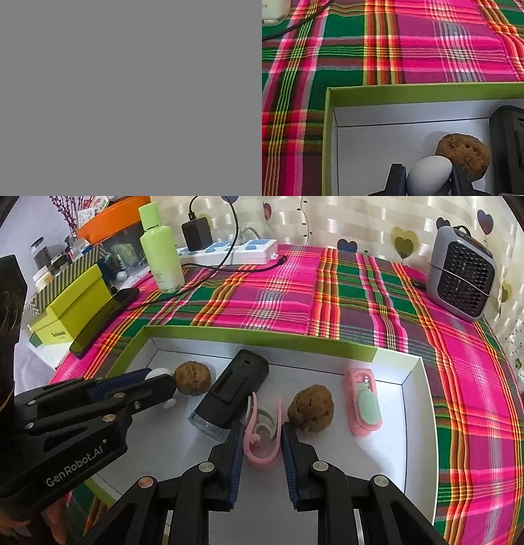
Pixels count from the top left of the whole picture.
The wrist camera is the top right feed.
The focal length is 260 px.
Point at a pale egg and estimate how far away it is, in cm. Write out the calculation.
Pixel: (428, 177)
Edges: (414, 164), (440, 189)
Apparent span = sqrt((440 - 414)^2 + (189 - 164)^2) = 36 px
True span ≈ 1.7 cm
Depth = focal length * true span / apparent span = 260 * 1.7 / 36 = 12.3 cm
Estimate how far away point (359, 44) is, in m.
0.204
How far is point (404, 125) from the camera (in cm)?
16.1
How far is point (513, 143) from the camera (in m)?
0.142
